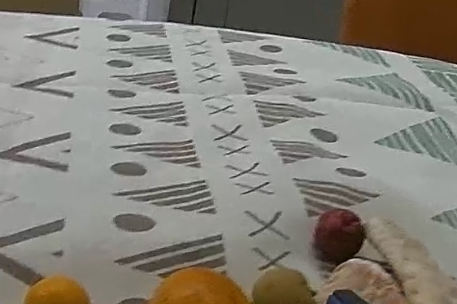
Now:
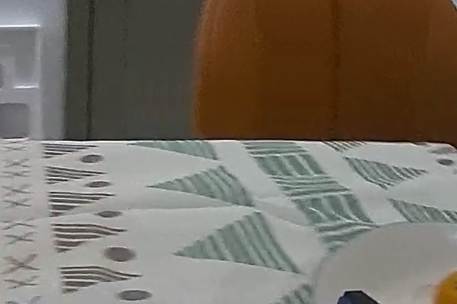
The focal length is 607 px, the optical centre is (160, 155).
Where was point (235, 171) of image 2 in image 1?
[409, 79]
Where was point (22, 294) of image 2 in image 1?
[239, 160]
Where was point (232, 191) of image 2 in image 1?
[413, 95]
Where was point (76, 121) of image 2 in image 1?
hidden
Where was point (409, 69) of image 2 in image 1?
out of view
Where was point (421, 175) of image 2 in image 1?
out of view
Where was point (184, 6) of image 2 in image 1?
out of view
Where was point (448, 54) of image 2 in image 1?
out of view
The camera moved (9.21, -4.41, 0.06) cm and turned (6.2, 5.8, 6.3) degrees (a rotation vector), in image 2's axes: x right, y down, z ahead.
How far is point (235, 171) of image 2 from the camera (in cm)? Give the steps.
Same point in image 1: (409, 79)
Lens distortion: too large to triangulate
Depth ≈ 50.1 cm
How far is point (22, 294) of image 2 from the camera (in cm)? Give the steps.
Same point in image 1: (239, 160)
Lens distortion: too large to triangulate
Depth ≈ 34.1 cm
